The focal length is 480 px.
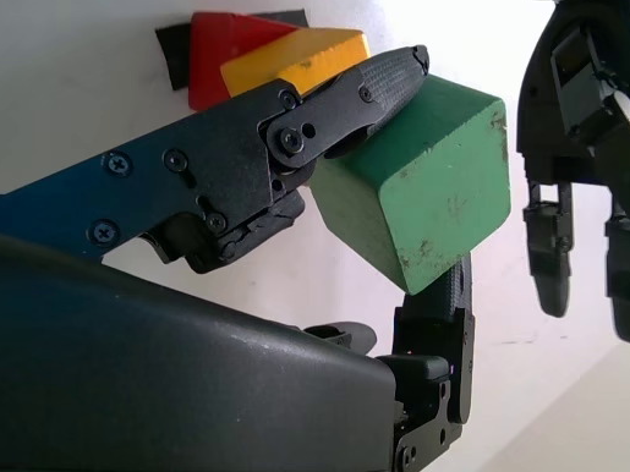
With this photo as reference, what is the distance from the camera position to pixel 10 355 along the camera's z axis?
1.99 inches

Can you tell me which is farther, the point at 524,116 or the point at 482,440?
the point at 482,440

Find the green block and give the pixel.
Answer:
[423, 180]

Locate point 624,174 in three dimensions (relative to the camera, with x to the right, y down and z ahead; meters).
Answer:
(0.156, -0.031, 0.230)

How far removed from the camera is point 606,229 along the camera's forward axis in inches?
11.32

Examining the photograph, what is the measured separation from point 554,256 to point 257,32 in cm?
24.2

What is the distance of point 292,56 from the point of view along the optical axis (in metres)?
0.194

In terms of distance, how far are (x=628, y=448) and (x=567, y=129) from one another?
605 millimetres

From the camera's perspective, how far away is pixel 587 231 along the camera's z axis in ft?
1.982

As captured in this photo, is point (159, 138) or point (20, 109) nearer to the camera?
point (159, 138)

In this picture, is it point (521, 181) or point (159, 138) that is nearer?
point (159, 138)

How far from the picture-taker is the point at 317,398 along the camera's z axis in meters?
0.077

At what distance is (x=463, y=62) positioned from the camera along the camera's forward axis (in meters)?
0.374

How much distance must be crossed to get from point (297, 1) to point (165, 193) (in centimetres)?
23.9

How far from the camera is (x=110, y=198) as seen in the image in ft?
0.245

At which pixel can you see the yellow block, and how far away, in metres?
(290,58), 0.193 metres

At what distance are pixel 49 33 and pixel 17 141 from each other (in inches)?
1.97

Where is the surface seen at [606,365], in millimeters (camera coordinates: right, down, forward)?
(483, 214, 752)

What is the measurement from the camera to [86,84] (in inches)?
9.31
